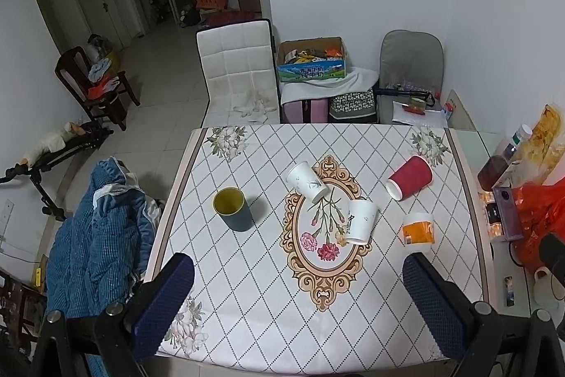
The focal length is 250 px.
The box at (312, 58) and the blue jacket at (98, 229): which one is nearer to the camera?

The blue jacket.

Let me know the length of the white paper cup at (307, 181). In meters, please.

Roughly 0.099 m.

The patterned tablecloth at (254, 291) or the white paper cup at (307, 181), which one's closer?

The patterned tablecloth.

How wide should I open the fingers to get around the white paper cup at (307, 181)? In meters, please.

Roughly 0.059 m.

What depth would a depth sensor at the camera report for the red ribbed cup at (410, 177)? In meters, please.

Roughly 0.572 m.

